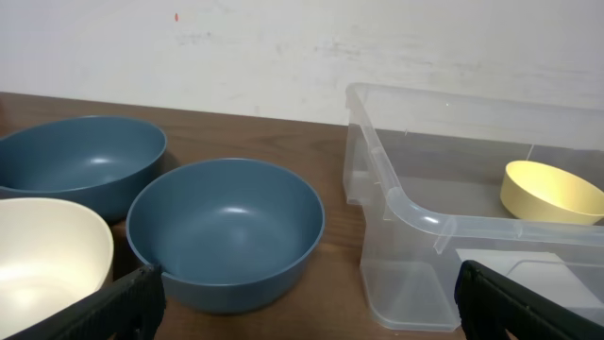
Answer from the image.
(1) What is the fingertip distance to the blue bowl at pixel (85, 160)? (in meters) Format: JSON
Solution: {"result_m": 0.418}
